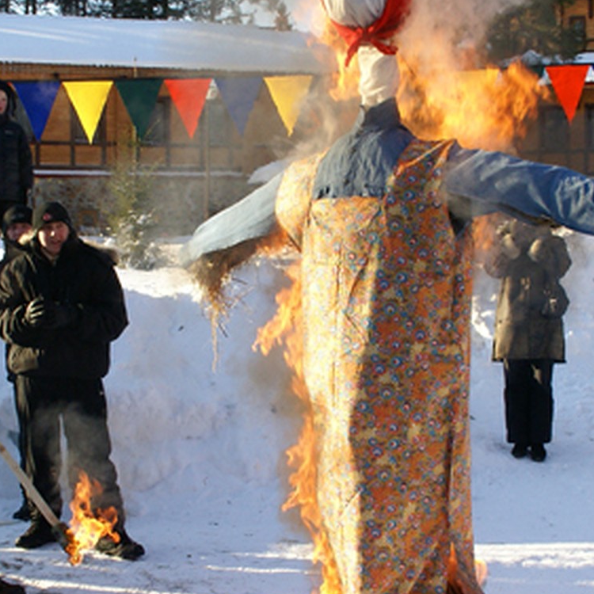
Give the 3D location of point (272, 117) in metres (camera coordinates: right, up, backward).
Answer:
(-0.58, 4.22, -23.69)

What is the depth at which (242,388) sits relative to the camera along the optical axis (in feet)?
26.5

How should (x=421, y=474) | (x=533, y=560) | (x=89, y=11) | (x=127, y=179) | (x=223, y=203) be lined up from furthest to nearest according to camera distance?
(x=89, y=11) > (x=223, y=203) > (x=127, y=179) > (x=533, y=560) > (x=421, y=474)

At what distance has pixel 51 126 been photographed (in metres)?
23.4

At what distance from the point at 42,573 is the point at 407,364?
2.97 metres

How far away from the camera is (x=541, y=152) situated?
21477 millimetres

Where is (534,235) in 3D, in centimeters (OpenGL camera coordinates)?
(192, 49, -798)

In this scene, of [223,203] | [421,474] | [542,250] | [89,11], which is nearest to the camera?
[421,474]

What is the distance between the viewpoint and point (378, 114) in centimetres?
323

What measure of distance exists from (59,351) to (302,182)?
2.71 meters

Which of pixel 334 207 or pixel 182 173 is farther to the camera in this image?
pixel 182 173

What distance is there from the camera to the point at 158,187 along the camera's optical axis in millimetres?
22144

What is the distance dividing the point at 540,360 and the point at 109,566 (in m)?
3.92

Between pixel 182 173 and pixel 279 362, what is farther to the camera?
pixel 182 173

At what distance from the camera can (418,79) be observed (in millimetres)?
3576

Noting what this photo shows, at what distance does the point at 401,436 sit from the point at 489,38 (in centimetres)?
1146

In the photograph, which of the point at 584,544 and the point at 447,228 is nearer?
the point at 447,228

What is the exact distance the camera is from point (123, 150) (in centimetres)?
2105

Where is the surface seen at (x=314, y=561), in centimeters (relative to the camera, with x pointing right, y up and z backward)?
(6, -90, -335)

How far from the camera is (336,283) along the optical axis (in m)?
3.13

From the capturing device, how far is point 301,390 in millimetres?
3561

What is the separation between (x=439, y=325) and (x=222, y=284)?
0.93 meters

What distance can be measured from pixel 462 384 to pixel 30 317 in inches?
119
